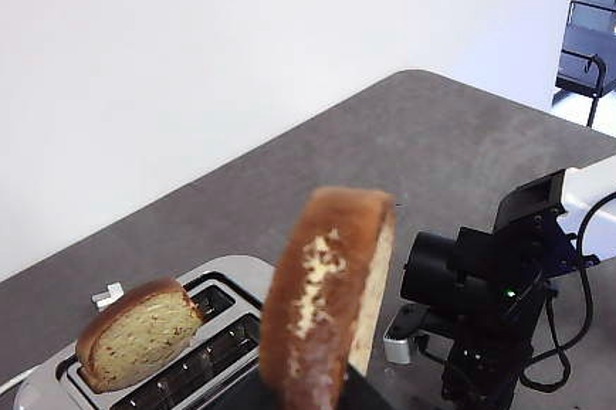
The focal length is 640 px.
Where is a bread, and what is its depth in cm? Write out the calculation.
Pixel: (144, 331)
Endpoints: (82, 376), (187, 297)
Apparent span = sqrt((187 - 82)^2 + (376 - 297)^2) = 131 px
Actual span: about 10.5 cm
Depth = focal length * actual span / apparent span = 640 * 10.5 / 131 = 51.3 cm
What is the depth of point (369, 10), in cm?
117.0
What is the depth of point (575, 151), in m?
1.035
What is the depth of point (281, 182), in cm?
103.5
